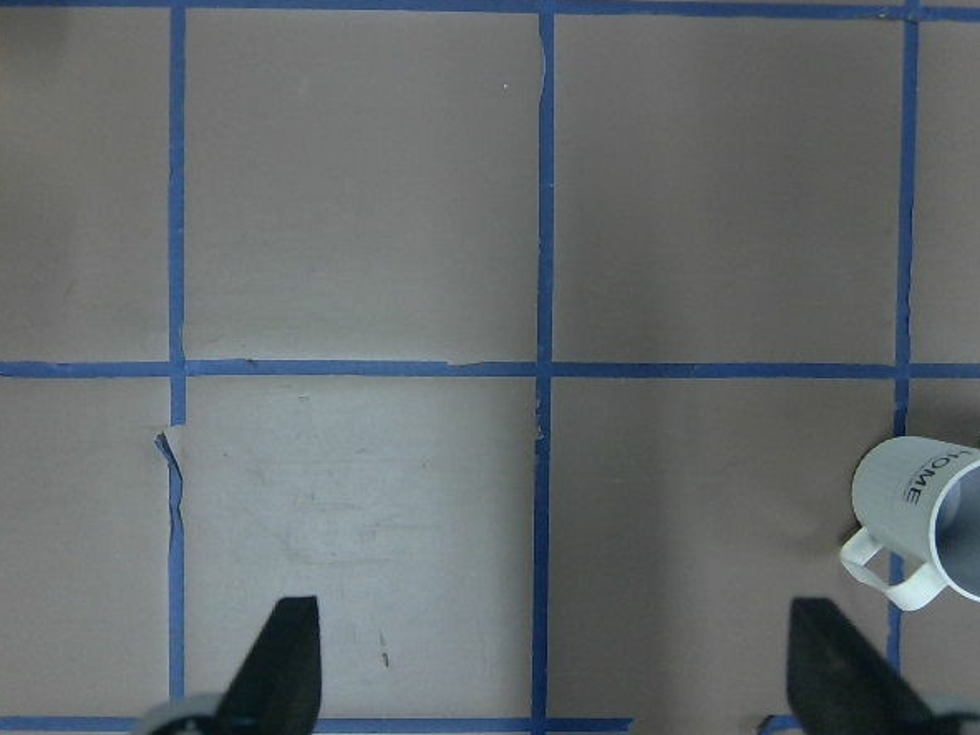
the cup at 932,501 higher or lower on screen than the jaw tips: Higher.
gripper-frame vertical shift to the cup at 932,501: 6.2 centimeters down.
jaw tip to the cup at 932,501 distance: 35.4 centimeters.
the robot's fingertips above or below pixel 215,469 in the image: Below.
